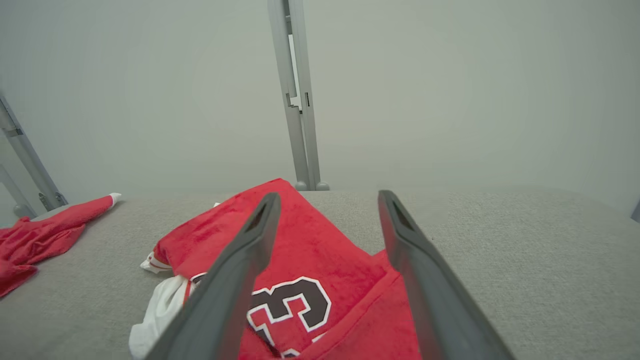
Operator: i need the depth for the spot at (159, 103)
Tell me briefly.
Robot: Close to 715 mm.
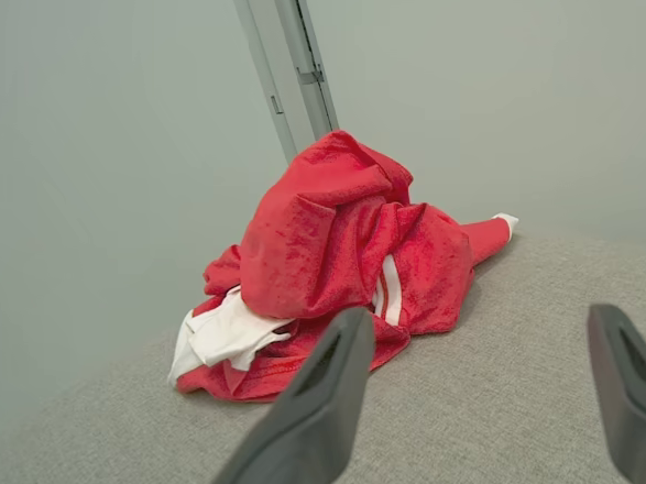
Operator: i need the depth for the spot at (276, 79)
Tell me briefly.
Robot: Close to 1145 mm.
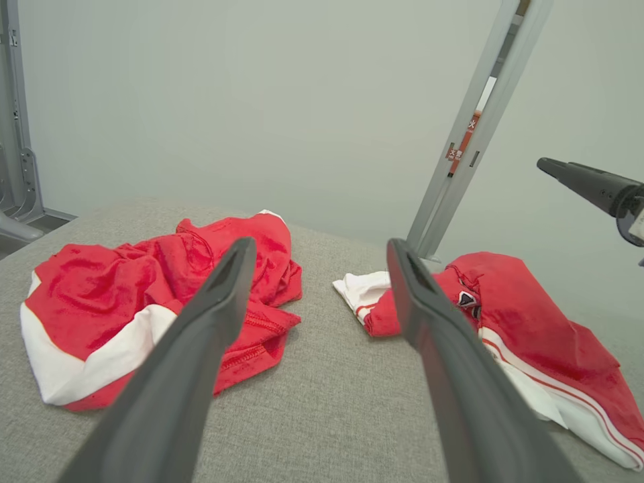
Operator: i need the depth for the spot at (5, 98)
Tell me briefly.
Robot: Close to 683 mm.
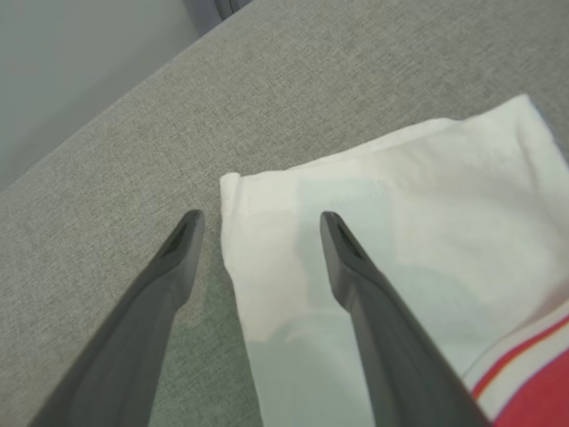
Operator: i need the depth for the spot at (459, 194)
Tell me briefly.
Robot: Close to 121 mm.
